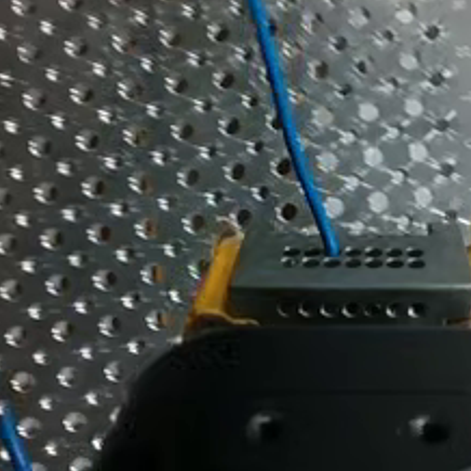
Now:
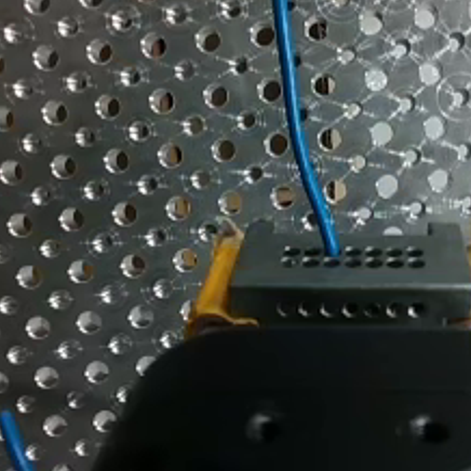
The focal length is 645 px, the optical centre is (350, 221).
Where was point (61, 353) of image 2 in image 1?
[38, 359]
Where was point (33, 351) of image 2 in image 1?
[11, 357]
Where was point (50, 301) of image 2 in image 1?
[30, 312]
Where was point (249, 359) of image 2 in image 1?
on the gripper
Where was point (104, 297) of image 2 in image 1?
[79, 308]
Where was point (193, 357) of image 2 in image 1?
on the gripper
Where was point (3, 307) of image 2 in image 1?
out of view
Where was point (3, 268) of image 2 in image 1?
out of view
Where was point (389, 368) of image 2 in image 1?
on the gripper
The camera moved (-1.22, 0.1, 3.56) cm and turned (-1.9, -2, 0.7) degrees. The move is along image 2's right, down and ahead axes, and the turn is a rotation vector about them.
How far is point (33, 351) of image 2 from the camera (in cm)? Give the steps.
Match in image 1: (11, 357)
Lens distortion: small
Corrected for the turn = (11, 357) rotated by (1.9, 2, -0.7) degrees = (43, 337)
Parallax in y = 337 - 351 = -14 px
Pixels from centre = 337 - 221 = 116 px
Depth = (focal length × move down - pixels from centre × move ahead) / parallax = (645 × 0.1 - 116 × 3.56) / (-14) = (64.5 - 412.96) / (-14) = -348.46 / (-14) = 24.9 cm
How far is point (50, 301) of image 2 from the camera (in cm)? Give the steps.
Match in image 1: (30, 312)
Lens distortion: small
Corrected for the turn = (30, 312) rotated by (1.9, 2, -0.7) degrees = (60, 293)
Parallax in x = 60 - 50 = 10 px
Pixels from centre = 60 - 350 = -290 px
Depth = (focal length × move right - pixels from centre × move ahead) / parallax = (645 × (-1.22) - (-290) × 3.56) / 10 = (-786.9 - (-1032.4)) / 10 = 245.5 / 10 = 24.6 cm
